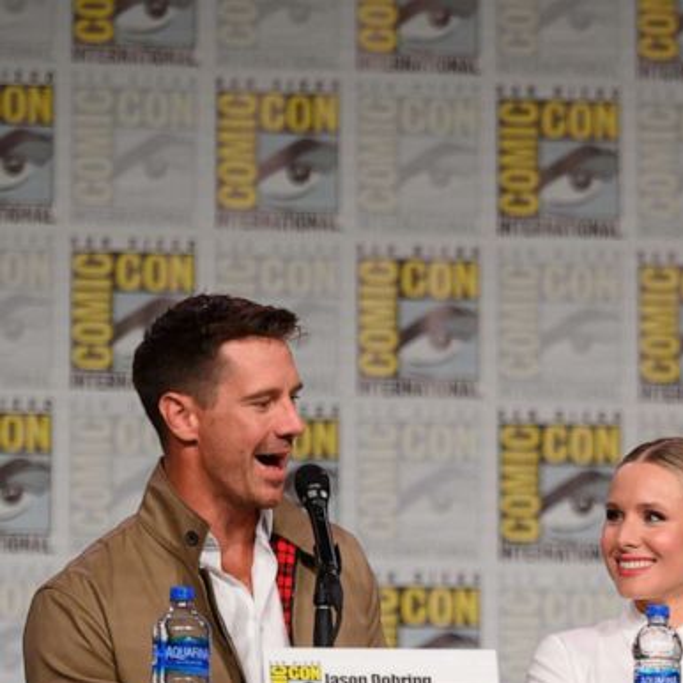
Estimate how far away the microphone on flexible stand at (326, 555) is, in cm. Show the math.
Endpoints: (309, 463), (333, 646)
Real span ≈ 25.0 cm
Apparent span = √((333 - 309)² + (646 - 463)²) = 185 px
Focal length ≈ 4470 px
Distance = focal length · real span / apparent span = 4470 · 25.0 / 185 = 604.1 cm
